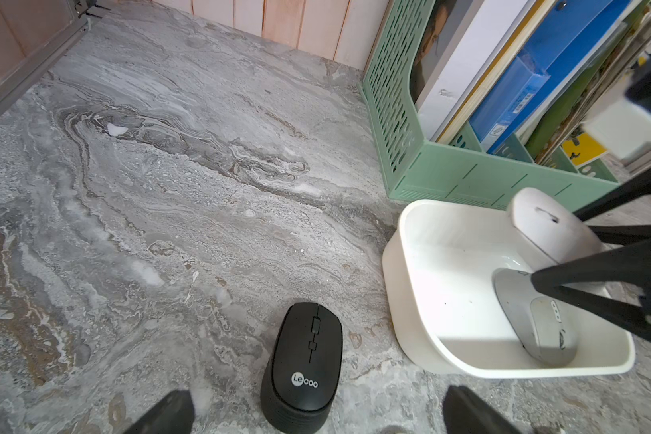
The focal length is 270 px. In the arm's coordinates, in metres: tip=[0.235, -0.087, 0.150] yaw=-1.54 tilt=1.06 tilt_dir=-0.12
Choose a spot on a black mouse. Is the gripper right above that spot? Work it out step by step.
Black mouse: at (299, 383)
Spot straight below the gripper: (275, 413)
Offset right in the image ≈ 0.015 m
Offset up in the image ≈ 0.018 m
Image right, in the arm's axes = (cos(yaw), sin(yaw)) = (cos(-1.54), sin(-1.54)) = (0.031, -1.000)
Image up, in the arm's axes = (-sin(yaw), cos(yaw)) = (1.000, 0.031)
Move = offset right * image right + offset up * image up = 0.015 * (0.031, -1.000) + 0.018 * (1.000, 0.031) = (0.018, -0.014) m
New position = tip + move = (0.235, -0.087) + (0.018, -0.014) = (0.253, -0.101) m
Length of the move = sqrt(0.018^2 + (-0.014)^2) = 0.023 m
Lined up (within 0.02 m)? 0.023 >= 0.02, so no
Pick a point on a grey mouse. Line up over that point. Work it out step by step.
Grey mouse: at (541, 320)
Spot straight below the gripper: (275, 413)
Offset right in the image ≈ 0.272 m
Offset up in the image ≈ 0.080 m
Image right, in the arm's axes = (cos(yaw), sin(yaw)) = (cos(-1.54), sin(-1.54)) = (0.031, -1.000)
Image up, in the arm's axes = (-sin(yaw), cos(yaw)) = (1.000, 0.031)
Move = offset right * image right + offset up * image up = 0.272 * (0.031, -1.000) + 0.080 * (1.000, 0.031) = (0.088, -0.270) m
New position = tip + move = (0.235, -0.087) + (0.088, -0.270) = (0.323, -0.357) m
Length of the move = sqrt(0.088^2 + (-0.270)^2) = 0.284 m
Lined up before the move (within 0.02 m)? 0.284 >= 0.02, so no
